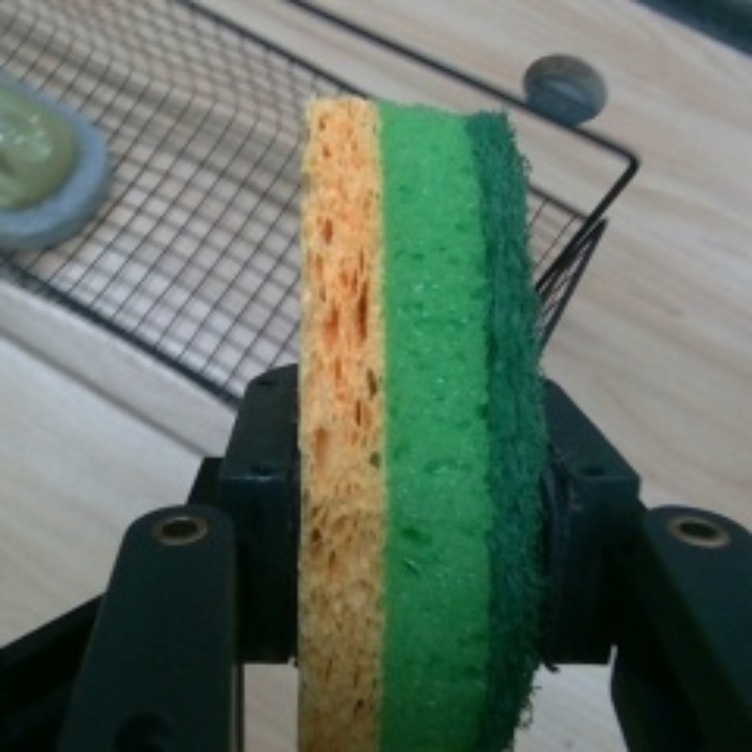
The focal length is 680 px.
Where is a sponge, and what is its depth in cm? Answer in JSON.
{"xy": [424, 433], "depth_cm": 7.3}
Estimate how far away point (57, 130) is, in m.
0.33
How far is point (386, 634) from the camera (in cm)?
7.1
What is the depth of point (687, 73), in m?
0.40
